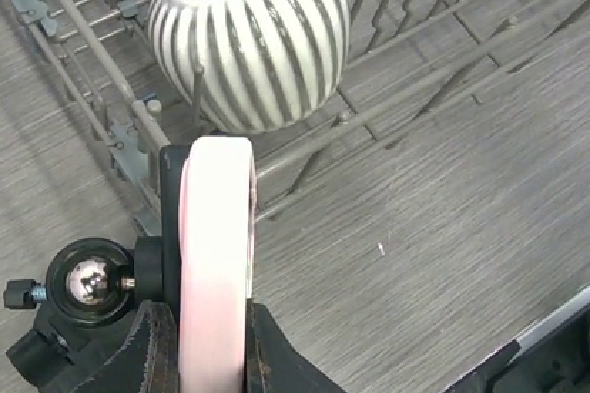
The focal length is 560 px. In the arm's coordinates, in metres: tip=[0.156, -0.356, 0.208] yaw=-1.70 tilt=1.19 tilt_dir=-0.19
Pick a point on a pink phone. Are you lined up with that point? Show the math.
Pink phone: at (217, 235)
Where the gripper would land if lowered straight down: (211, 320)
Gap right in the image ≈ -0.006 m
Gap up in the image ≈ 0.007 m
Image right, in the arm's axes = (cos(yaw), sin(yaw)) = (cos(-1.70), sin(-1.70)) = (-0.129, -0.992)
Image up, in the arm's axes = (-sin(yaw), cos(yaw)) = (0.992, -0.129)
Move = gap right × image right + gap up × image up = -0.006 × (-0.129, -0.992) + 0.007 × (0.992, -0.129) = (0.008, 0.005) m
New position = tip + move = (0.156, -0.356) + (0.008, 0.005) = (0.164, -0.351) m
Distance to move = √(0.008² + 0.005²) = 0.009 m
Lined up (within 0.02 m)? 0.009 < 0.02, so yes
